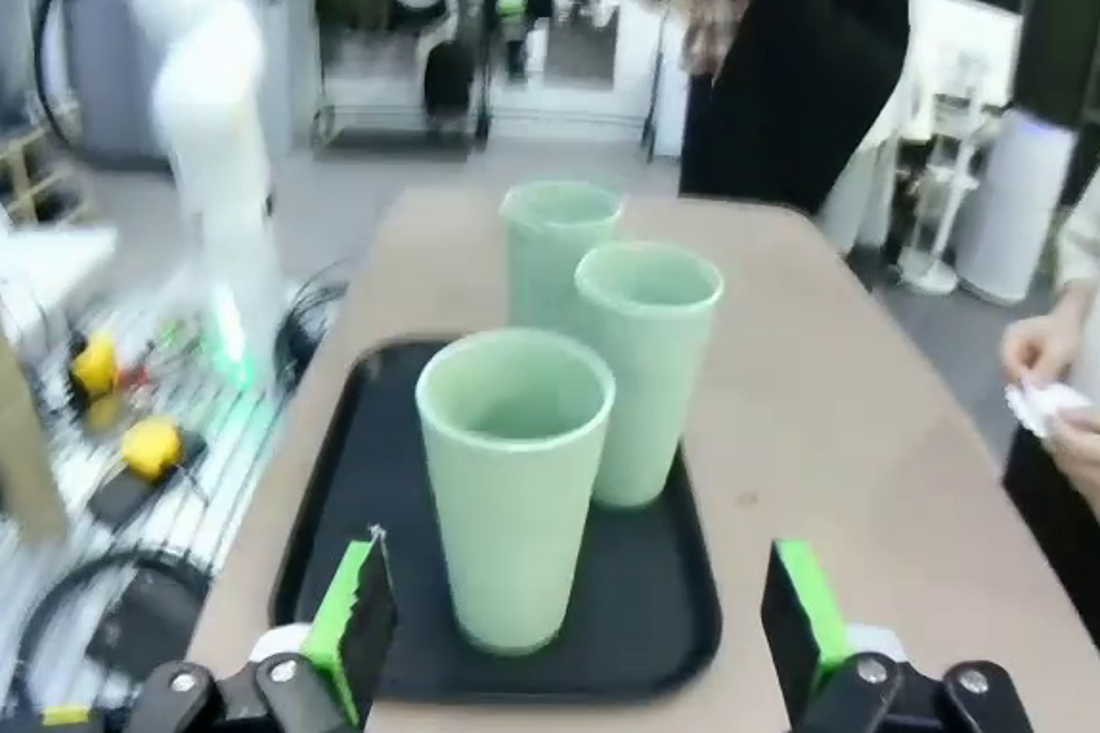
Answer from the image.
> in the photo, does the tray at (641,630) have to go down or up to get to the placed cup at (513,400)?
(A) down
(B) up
(B) up
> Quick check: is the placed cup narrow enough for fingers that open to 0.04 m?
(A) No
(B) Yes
(A) No
